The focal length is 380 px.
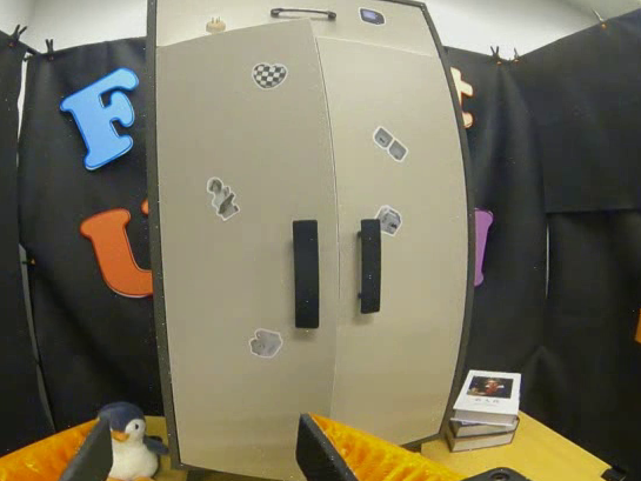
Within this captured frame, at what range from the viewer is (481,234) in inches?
47.36

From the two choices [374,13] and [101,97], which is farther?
[101,97]

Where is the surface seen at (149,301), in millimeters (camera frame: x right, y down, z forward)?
(-489, 204, 996)

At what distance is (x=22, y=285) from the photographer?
2.725 ft

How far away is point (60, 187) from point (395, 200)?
94.5 cm

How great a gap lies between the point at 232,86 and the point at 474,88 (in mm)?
1095

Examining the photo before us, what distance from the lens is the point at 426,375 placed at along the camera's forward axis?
1.894 feet

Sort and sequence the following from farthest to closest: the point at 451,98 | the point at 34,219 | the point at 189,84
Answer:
the point at 34,219, the point at 451,98, the point at 189,84

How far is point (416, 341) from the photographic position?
1.819 feet

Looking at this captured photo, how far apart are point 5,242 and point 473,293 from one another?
1126 millimetres

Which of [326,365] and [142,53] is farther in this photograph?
[142,53]

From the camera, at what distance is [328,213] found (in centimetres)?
43.5

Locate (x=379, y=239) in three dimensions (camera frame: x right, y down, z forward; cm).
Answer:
(7.2, -0.2, 45.4)

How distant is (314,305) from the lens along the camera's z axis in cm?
44.2

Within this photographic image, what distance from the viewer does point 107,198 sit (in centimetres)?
95.8

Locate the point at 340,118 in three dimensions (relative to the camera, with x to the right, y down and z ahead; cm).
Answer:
(3.4, -17.9, 47.0)

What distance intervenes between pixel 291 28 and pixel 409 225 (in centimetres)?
33.3

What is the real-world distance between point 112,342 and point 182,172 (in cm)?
80.2

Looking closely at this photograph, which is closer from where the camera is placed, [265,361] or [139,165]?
[265,361]

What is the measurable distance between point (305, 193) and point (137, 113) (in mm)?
806

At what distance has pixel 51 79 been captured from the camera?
0.863m

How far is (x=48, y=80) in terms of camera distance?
86.0 centimetres

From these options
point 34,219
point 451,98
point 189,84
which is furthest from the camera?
point 34,219
